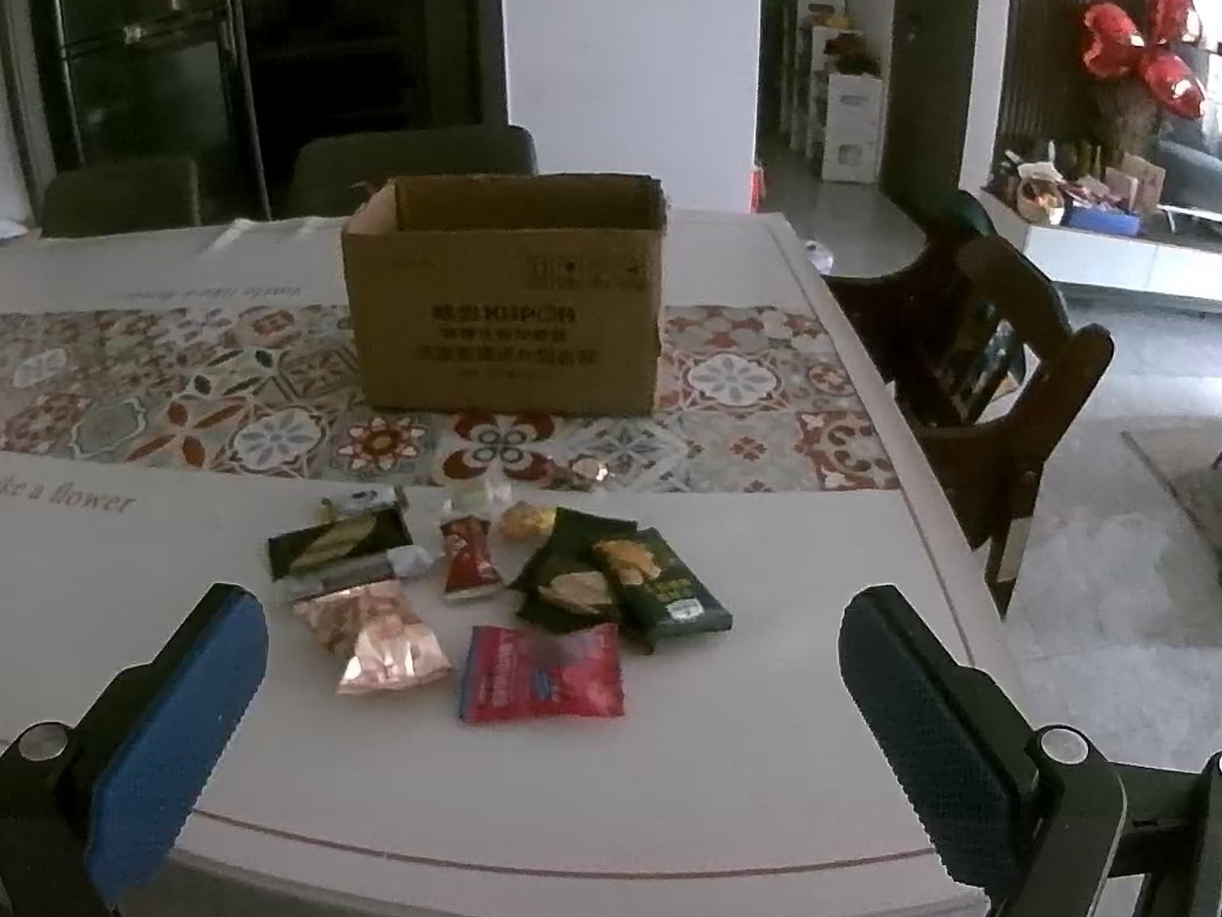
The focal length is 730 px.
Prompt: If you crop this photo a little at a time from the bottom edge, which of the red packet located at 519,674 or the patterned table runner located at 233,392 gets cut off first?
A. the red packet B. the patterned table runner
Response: A

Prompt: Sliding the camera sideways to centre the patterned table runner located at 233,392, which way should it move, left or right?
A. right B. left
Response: B

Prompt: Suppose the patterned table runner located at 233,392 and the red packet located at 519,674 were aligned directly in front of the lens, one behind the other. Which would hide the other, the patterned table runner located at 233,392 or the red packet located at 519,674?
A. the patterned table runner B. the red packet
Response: B

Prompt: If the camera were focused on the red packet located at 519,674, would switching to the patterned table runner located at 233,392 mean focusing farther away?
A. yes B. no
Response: A

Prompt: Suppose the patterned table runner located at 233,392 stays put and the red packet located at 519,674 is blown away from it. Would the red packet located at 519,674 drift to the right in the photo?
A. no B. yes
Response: B

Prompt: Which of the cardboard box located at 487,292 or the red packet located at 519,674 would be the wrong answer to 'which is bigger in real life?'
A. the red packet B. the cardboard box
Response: A

